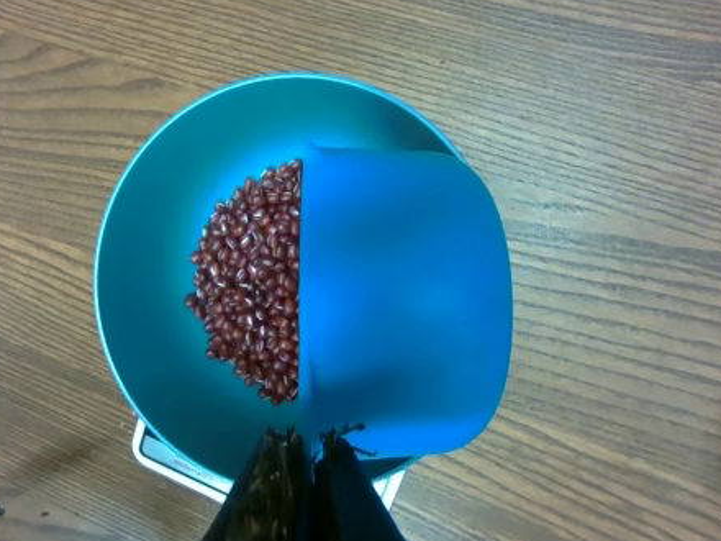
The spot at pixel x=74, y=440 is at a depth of 32.7 centimeters.
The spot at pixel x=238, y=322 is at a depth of 25.8 centimeters.
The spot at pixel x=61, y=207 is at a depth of 32.6 centimeters.
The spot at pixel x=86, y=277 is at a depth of 32.5 centimeters.
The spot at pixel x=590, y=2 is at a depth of 29.4 centimeters.
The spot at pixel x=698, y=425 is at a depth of 29.1 centimeters.
